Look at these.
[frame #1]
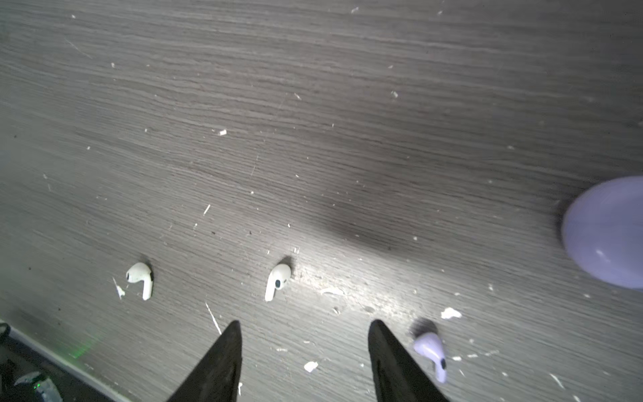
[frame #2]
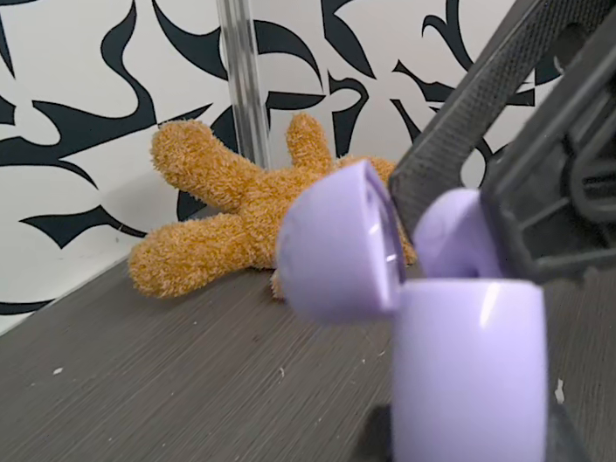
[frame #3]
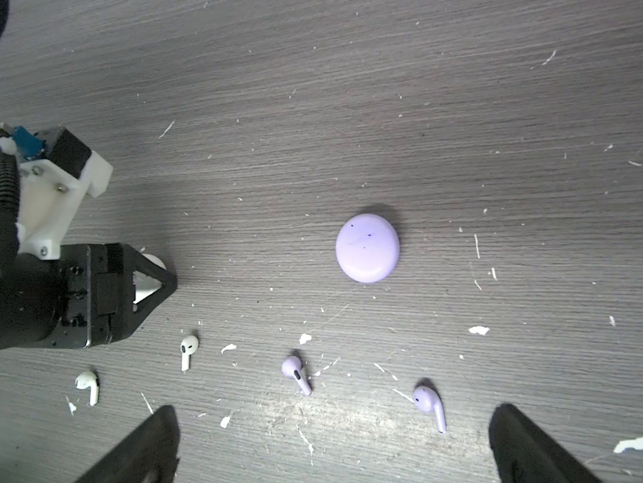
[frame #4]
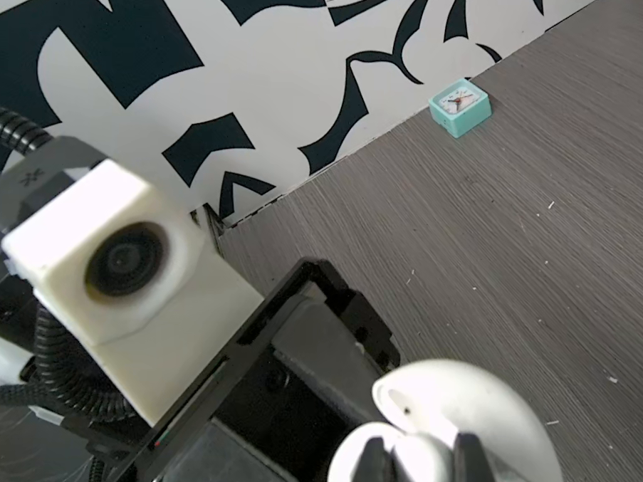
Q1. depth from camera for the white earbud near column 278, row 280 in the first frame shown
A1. 15.3cm

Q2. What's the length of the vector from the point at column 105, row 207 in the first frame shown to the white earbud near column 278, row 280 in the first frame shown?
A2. 18.0cm

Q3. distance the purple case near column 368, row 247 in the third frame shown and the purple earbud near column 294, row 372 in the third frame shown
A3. 11.0cm

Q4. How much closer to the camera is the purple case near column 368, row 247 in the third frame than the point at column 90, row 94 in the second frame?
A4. 56.5cm

